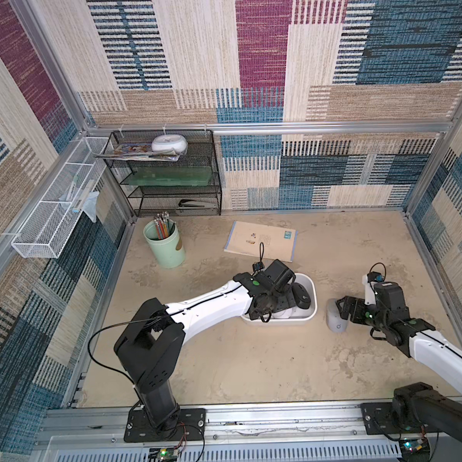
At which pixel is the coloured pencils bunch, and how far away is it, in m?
(164, 226), 0.975 m
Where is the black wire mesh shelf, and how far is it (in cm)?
(184, 188), 116.3 cm
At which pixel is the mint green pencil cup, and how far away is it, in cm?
(169, 252), 100.8 cm
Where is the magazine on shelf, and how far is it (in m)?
(138, 151), 0.934 m
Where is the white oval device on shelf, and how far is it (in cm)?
(178, 143), 89.5 cm
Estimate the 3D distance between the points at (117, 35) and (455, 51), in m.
0.91
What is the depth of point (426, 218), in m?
1.16
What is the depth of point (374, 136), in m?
1.01
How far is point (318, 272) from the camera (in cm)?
104.3
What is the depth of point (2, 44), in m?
0.65
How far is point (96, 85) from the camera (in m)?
0.85
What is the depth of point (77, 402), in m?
0.80
